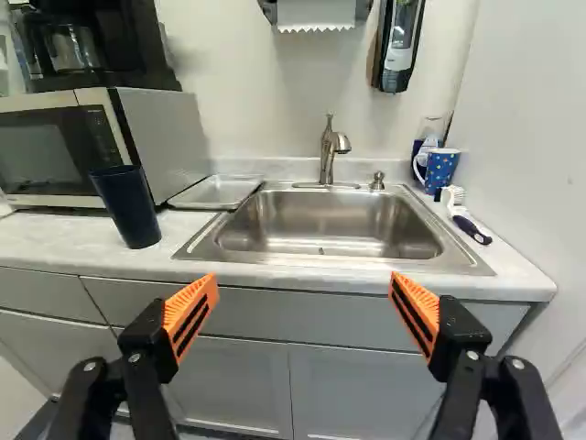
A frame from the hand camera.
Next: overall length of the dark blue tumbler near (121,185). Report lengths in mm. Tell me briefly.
Estimated 172 millimetres.
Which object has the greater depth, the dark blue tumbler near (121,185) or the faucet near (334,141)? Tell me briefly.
Looks like the faucet.
